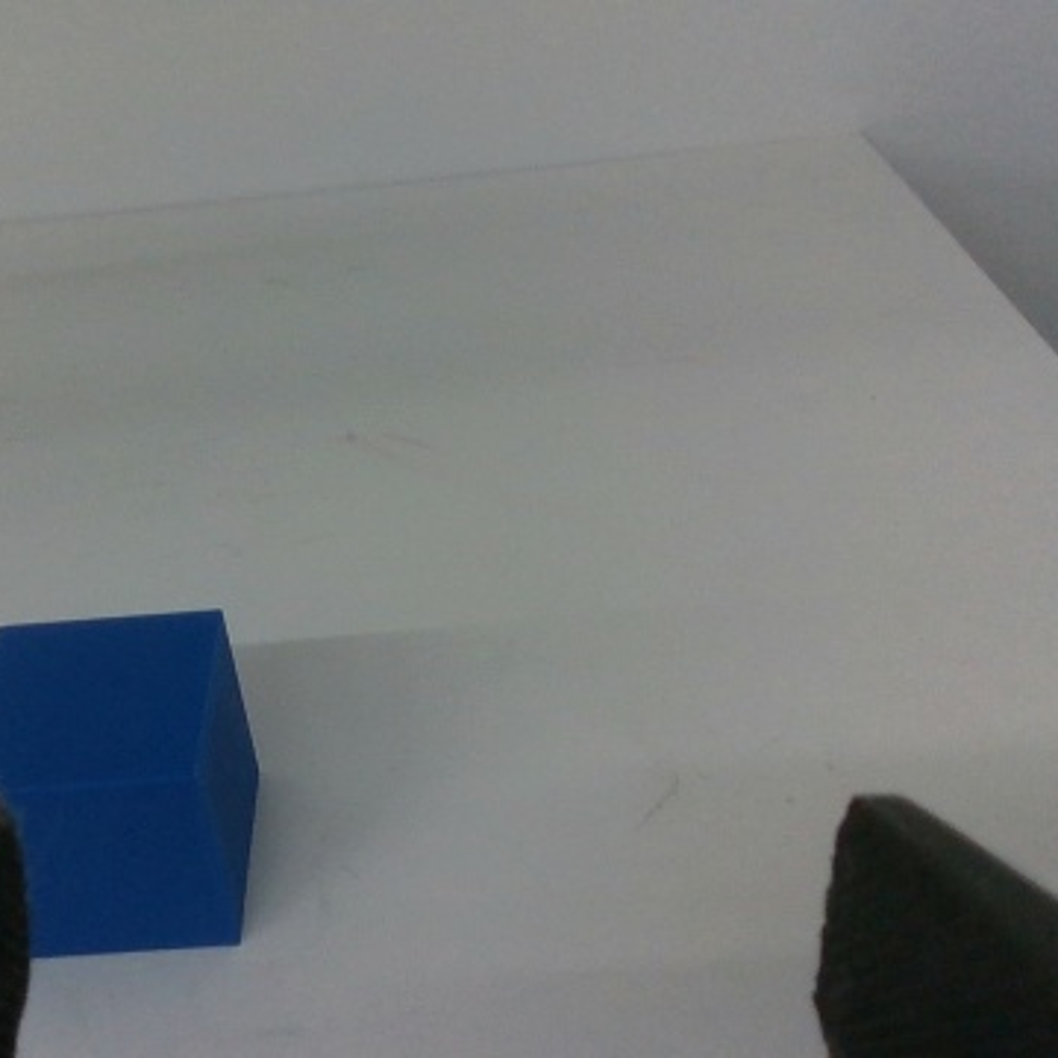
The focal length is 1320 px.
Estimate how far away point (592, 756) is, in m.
0.308
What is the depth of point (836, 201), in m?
0.557
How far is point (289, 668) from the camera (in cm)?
34.9
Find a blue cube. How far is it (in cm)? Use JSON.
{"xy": [107, 745], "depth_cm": 25.6}
